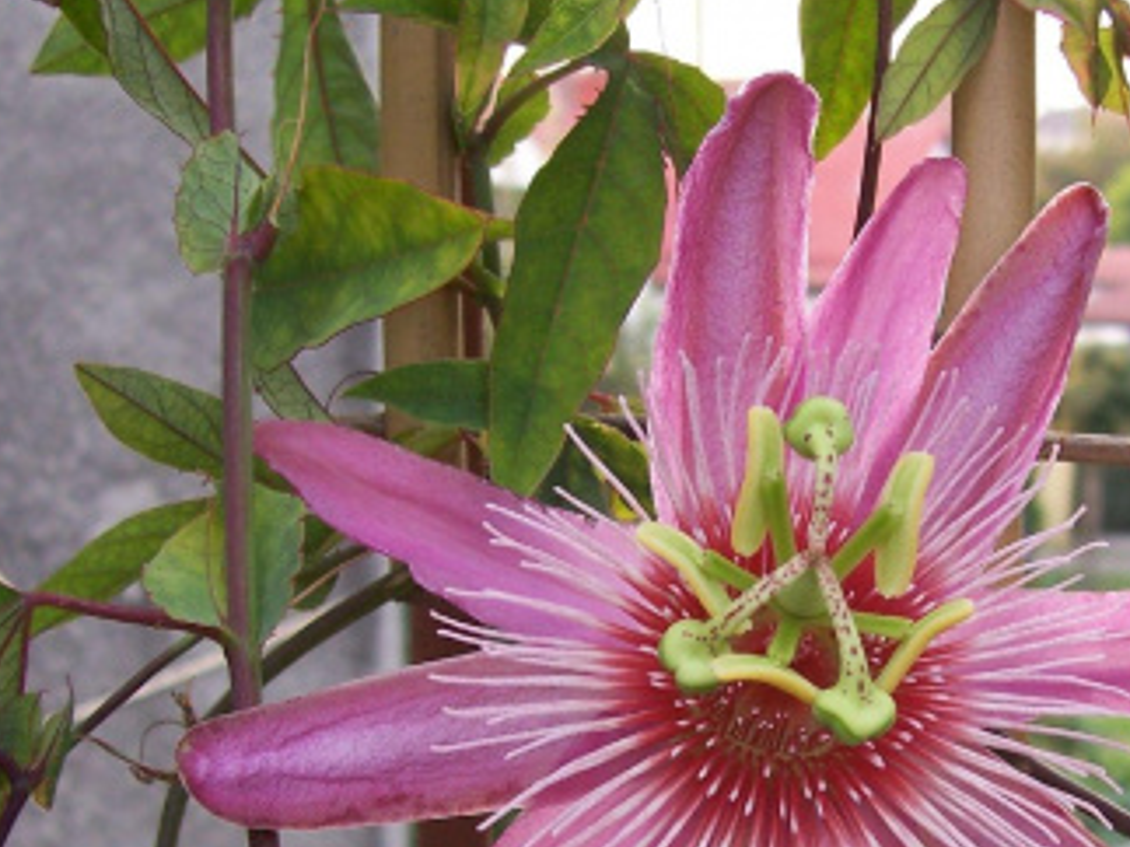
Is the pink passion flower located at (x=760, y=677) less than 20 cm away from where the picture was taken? no
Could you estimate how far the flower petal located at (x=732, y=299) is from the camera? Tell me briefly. I'd say 30.1 cm.
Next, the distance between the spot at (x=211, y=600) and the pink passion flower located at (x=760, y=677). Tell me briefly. roughly 5.2 cm
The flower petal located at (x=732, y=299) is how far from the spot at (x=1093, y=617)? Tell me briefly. Approximately 4.6 cm.
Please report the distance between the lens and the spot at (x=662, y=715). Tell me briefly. 31.1 cm.
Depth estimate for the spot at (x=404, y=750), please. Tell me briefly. It's about 29.2 cm away.
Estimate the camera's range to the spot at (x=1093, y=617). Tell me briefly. About 30.3 cm from the camera.
